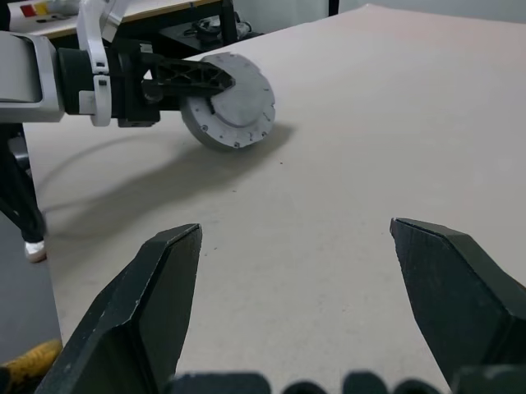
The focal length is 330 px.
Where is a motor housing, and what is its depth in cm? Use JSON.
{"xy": [235, 103], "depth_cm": 29.3}
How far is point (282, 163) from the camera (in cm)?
30.3
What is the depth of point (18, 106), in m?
0.212
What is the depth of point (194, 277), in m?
0.096
